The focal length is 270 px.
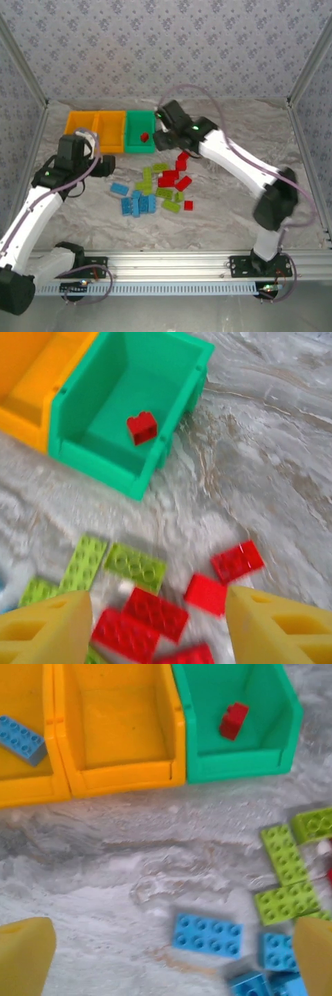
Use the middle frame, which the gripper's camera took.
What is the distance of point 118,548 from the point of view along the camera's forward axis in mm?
290

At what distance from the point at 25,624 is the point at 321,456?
1.222 ft

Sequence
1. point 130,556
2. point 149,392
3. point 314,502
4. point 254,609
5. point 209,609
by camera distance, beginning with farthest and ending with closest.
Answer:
point 149,392 > point 314,502 > point 130,556 > point 209,609 > point 254,609

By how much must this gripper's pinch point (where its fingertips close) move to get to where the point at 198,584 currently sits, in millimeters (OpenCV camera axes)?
(35, 51, 178)

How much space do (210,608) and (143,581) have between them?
72 millimetres

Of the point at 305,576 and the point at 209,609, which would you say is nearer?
the point at 209,609

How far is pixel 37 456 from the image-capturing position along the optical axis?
1.095 ft

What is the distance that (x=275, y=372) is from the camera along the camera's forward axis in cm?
37.6

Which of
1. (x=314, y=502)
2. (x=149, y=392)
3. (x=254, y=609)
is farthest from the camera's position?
(x=149, y=392)

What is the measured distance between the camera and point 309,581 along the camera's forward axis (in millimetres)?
307

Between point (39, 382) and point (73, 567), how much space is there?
0.251 metres

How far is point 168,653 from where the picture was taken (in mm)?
282

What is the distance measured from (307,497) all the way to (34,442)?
329 mm

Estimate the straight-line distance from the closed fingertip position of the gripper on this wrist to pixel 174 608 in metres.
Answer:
0.197

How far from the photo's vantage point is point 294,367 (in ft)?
1.245

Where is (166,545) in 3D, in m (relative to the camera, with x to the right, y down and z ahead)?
(0.001, 0.055, 0.311)

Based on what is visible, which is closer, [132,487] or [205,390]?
[132,487]

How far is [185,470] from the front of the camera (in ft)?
1.100

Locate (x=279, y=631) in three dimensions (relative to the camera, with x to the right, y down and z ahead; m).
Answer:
(0.026, 0.031, 0.062)

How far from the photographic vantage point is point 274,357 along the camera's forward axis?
0.383 meters

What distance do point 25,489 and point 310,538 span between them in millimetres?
344

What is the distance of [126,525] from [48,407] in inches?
5.99

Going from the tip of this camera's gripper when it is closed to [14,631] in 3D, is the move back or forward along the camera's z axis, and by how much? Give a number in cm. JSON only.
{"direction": "back", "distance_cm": 2.4}

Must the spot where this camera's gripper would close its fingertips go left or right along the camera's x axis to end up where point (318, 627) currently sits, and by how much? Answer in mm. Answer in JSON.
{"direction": "right", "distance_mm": 40}

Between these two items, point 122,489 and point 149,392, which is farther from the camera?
point 149,392

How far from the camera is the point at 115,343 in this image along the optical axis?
0.309 meters

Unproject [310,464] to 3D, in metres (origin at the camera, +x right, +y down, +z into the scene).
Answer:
(0.181, -0.042, 0.343)
